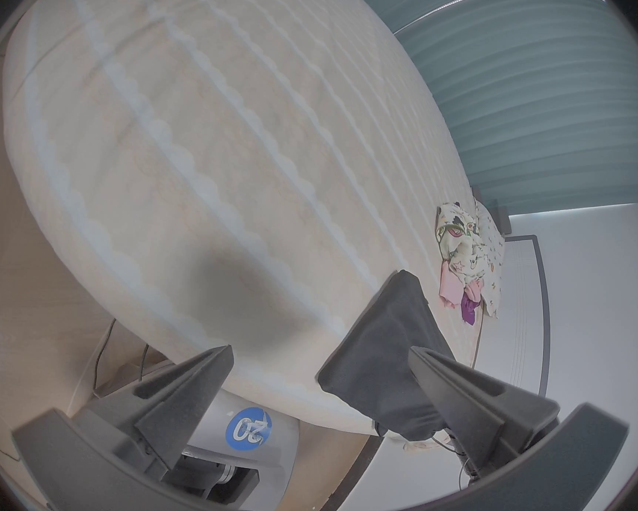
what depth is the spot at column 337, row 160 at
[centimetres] I'd estimate 21.1 cm.
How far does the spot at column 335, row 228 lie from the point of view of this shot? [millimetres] Around 201 mm.
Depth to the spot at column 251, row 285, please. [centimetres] 13.9 cm.
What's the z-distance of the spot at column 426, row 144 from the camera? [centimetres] 46.6 cm from the camera.
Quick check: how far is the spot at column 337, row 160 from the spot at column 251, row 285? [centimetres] Around 16.8 cm.
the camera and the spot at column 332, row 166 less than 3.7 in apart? No
